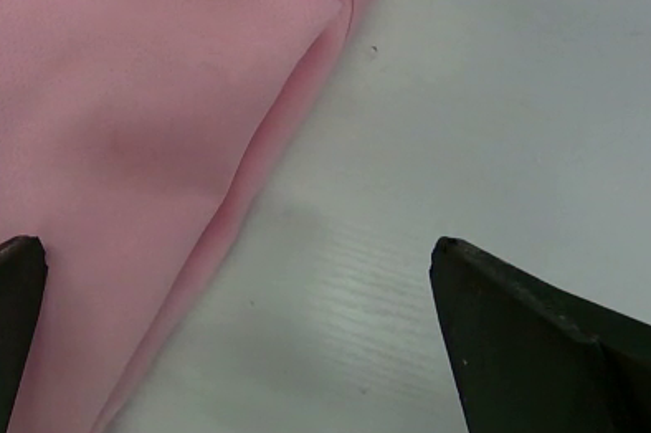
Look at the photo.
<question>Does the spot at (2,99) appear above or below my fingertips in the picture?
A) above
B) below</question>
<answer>A) above</answer>
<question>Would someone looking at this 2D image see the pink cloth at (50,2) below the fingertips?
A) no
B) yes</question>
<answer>A) no</answer>
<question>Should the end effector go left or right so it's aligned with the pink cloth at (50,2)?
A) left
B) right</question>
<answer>A) left</answer>
